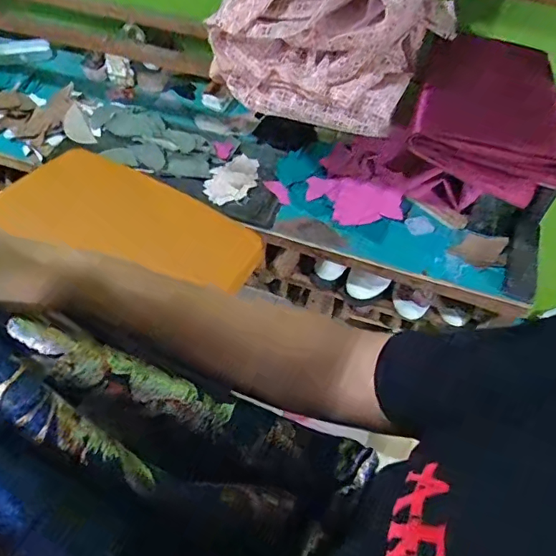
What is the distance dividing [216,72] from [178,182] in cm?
29.1

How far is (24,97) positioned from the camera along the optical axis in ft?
3.881

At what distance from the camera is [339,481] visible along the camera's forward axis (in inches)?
14.85

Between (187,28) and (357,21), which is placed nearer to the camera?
(357,21)

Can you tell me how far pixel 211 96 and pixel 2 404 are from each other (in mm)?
1105

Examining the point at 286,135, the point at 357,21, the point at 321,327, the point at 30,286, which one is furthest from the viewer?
the point at 286,135

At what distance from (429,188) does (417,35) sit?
308 mm

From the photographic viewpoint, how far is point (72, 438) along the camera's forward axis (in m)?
0.213

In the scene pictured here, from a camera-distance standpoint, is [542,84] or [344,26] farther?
[542,84]

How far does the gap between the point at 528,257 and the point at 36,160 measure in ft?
3.464

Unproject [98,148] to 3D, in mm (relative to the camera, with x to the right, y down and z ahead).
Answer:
(-414, -299, 1106)

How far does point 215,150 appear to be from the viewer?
42.42 inches

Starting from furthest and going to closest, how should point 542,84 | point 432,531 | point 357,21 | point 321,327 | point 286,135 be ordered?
point 286,135 > point 542,84 > point 357,21 > point 321,327 > point 432,531

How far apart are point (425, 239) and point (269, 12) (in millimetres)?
522

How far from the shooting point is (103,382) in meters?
0.250

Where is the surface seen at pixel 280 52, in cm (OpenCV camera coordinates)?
(0.4, -35.7, 75.9)

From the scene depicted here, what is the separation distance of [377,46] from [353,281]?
537 mm

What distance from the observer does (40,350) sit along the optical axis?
0.230 metres

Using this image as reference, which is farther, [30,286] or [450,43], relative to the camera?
[450,43]

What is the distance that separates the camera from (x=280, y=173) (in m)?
1.073

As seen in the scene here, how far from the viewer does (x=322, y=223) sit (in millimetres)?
1017

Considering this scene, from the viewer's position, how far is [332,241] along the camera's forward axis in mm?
995

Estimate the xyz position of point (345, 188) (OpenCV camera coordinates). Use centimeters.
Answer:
(14.5, -19.3, 104.8)
